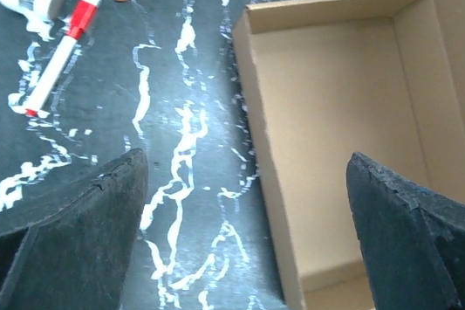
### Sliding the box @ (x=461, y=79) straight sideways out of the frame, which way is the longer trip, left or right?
left

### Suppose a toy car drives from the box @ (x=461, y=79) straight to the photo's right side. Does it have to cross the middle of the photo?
no

